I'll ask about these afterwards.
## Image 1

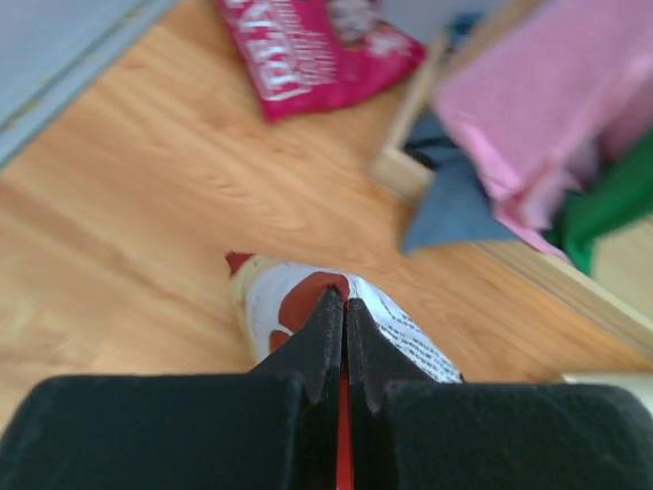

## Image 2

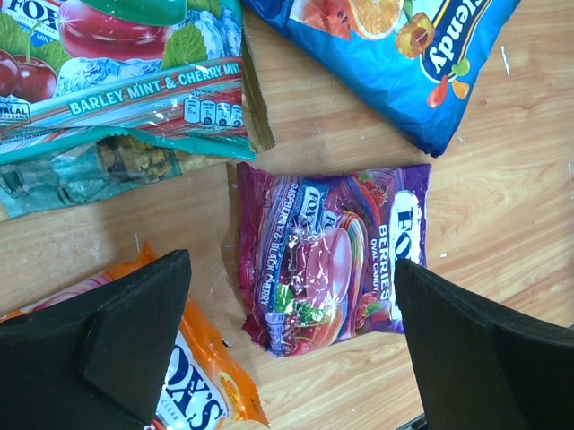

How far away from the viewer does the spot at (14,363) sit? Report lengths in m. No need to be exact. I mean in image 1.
0.34m
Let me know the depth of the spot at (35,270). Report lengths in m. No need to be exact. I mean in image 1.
0.36m
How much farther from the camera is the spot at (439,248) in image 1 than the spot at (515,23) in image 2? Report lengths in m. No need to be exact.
0.19m
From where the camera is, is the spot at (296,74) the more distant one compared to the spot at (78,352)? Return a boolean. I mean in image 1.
true
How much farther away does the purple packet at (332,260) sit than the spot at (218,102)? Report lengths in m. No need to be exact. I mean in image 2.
0.04m
